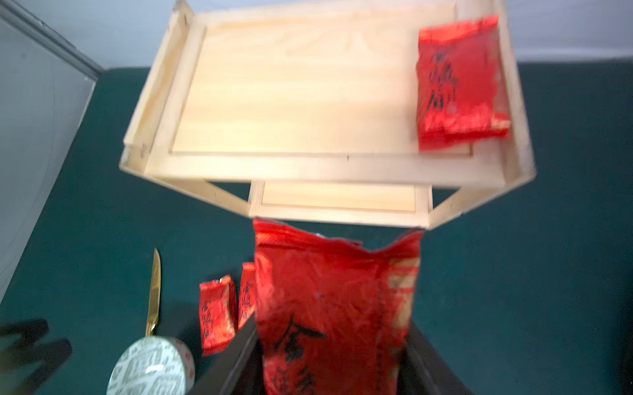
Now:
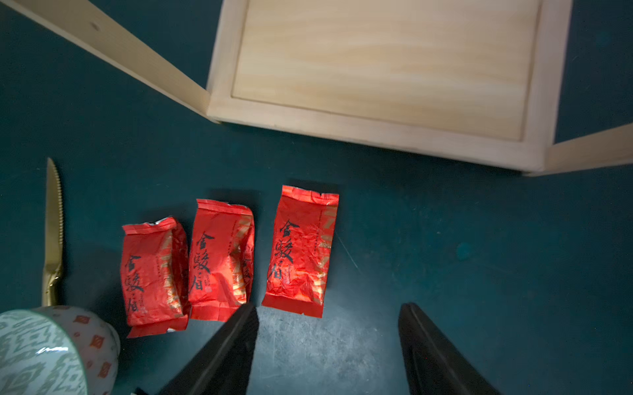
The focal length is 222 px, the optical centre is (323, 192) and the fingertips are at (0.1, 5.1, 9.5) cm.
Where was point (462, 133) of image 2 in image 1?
[384, 211]
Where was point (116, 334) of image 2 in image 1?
[191, 358]
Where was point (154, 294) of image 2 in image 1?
[219, 324]
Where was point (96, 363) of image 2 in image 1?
[188, 368]
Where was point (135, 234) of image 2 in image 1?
[206, 288]
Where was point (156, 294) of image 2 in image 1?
[220, 324]
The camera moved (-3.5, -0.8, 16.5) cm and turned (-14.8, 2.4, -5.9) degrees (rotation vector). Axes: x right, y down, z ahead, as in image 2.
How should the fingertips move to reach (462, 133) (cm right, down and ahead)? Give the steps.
In image 1: (384, 211)
Lens distortion: small
Corrected for the turn = (384, 211) rotated by (14.8, -2.4, 5.9) degrees = (375, 159)
Shift in x = 375 - 462 = -87 px
Pixels from centre = 375 - 323 = 52 px
Depth = (focal length × move right - pixels from centre × move ahead) / shift = (222 × (-3.5) - 52 × 16.5) / (-87) = (-777 - 858) / (-87) = -1635 / (-87) = 18.8 cm
Right of the camera ≈ 11.8 cm
Down from the camera ≈ -4.7 cm
Offset = (right, down, depth) - fingertips = (11.8, -4.7, 18.8) - (0.1, 5.1, 9.5) = (11.7, -9.8, 9.3) cm
Between the fingers? no
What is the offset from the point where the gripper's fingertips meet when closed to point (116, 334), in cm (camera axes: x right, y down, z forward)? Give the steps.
In image 1: (191, 358)
Lens distortion: small
Corrected for the turn = (191, 358) rotated by (14.8, -2.4, 5.9) degrees = (185, 272)
Shift in x = 185 - 116 = 69 px
Pixels from centre = 185 - 323 = -138 px
Depth = (focal length × move right - pixels from centre × move ahead) / shift = (222 × (-3.5) - (-138) × 16.5) / 69 = (-777 - (-2277)) / 69 = 1500 / 69 = 21.7 cm
Right of the camera ≈ -20.3 cm
Down from the camera ≈ 13.1 cm
Offset = (right, down, depth) - fingertips = (-20.3, 13.1, 21.7) - (0.1, 5.1, 9.5) = (-20.4, 8.0, 12.2) cm
Between the fingers? no
